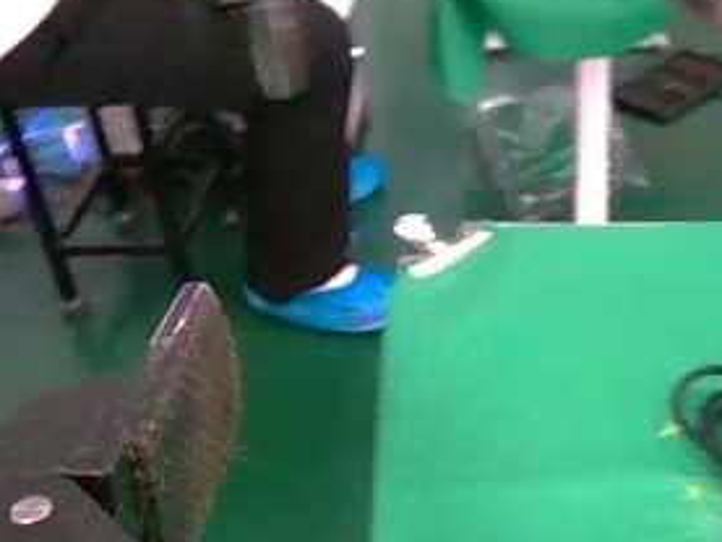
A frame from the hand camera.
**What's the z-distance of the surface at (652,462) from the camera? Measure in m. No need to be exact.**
0.7 m

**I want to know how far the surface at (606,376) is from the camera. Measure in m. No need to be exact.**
0.8 m

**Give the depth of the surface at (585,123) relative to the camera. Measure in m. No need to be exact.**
2.0 m

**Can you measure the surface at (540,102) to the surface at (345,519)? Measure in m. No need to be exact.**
1.3 m

